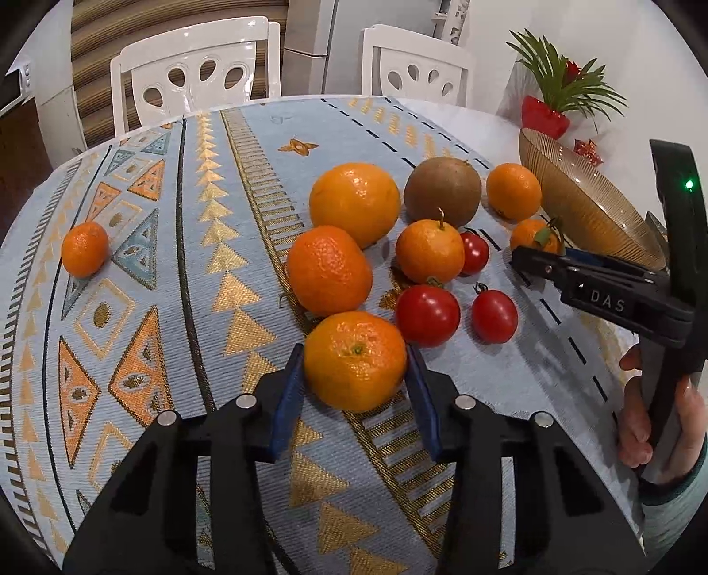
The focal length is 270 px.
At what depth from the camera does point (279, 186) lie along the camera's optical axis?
210mm

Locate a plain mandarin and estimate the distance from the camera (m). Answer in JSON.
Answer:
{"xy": [355, 360], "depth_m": 0.098}

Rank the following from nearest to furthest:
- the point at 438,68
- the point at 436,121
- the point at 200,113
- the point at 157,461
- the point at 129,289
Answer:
1. the point at 157,461
2. the point at 129,289
3. the point at 200,113
4. the point at 436,121
5. the point at 438,68

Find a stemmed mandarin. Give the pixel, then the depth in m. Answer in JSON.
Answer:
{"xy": [429, 251], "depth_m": 0.145}

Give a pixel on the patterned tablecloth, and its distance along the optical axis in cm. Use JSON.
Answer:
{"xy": [177, 265], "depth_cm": 14.9}

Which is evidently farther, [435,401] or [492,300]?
[492,300]

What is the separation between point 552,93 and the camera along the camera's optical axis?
0.45 metres

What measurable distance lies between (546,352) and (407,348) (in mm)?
120

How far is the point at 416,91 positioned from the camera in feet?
1.81

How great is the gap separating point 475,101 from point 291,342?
90.5 centimetres

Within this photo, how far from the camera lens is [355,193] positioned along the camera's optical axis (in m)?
0.14

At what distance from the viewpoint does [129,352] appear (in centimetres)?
11.0

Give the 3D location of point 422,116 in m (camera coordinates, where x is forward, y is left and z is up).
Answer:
(0.397, -0.117, 0.289)

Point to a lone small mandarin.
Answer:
(84, 248)

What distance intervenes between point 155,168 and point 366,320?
0.28 meters

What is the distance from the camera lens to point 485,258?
16.8 centimetres

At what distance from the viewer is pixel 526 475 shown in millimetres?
50

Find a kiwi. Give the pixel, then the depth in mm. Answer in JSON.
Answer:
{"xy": [442, 191], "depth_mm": 170}

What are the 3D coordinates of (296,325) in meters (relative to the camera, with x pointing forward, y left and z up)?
(0.140, 0.030, -0.021)

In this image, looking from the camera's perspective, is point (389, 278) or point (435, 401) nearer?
point (435, 401)

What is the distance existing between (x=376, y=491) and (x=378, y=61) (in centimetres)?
70.5

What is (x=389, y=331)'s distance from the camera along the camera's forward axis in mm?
106
